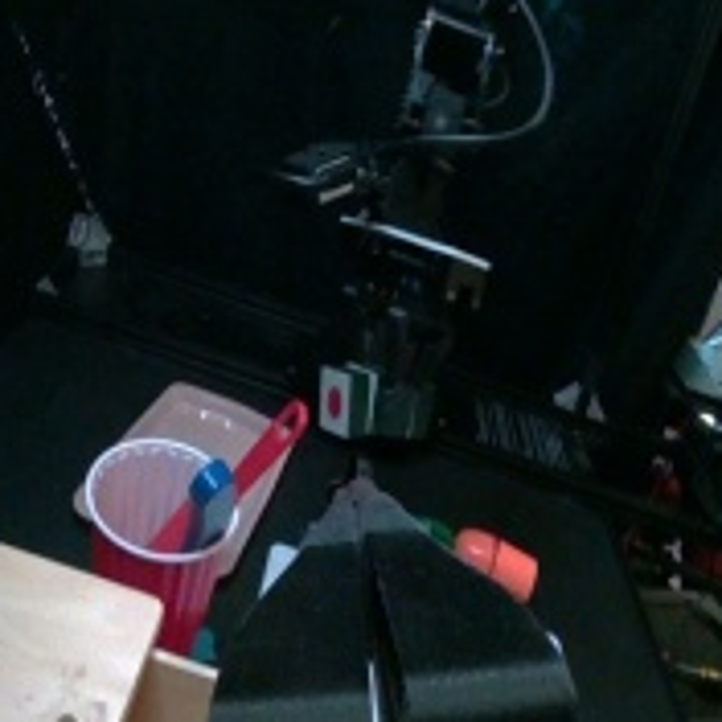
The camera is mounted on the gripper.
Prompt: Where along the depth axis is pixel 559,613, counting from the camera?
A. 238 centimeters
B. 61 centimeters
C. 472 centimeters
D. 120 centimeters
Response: B.

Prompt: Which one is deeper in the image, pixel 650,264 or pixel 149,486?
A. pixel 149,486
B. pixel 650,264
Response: B.

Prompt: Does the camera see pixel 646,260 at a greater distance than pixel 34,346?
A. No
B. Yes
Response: B.

